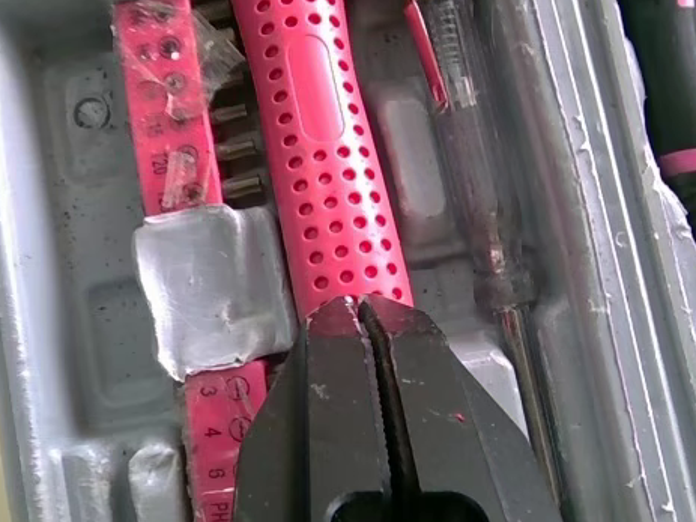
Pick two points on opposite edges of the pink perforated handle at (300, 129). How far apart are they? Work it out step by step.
True size ≈ 2.1 cm
Opposite edges: (264, 137), (366, 115)
Apparent size = √((366 - 264)² + (137 - 115)²) = 104 px
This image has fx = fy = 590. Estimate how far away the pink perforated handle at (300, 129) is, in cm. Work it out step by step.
Distance from the camera = focal length × true size / apparent size = 590 × 2.1 / 104 = 11.9 cm
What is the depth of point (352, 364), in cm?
7.3
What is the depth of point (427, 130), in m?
0.12
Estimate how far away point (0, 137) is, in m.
0.12
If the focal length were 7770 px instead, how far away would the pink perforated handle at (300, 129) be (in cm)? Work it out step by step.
Distance from the camera = focal length × true size / apparent size = 7770 × 2.1 / 104 = 156.9 cm
